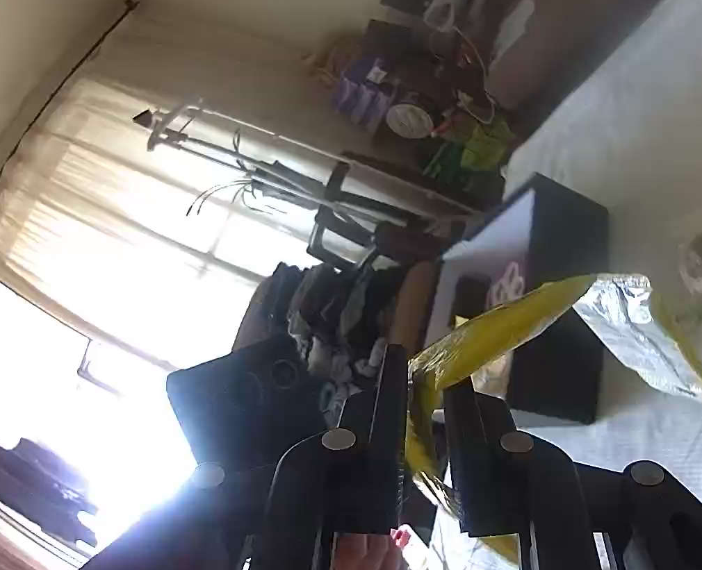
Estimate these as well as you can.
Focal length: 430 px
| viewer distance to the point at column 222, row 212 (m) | 1.93 |
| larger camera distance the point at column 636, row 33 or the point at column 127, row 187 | point at column 127, row 187 |
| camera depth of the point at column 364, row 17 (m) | 1.89 |
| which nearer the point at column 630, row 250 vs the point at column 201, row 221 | point at column 630, row 250 |
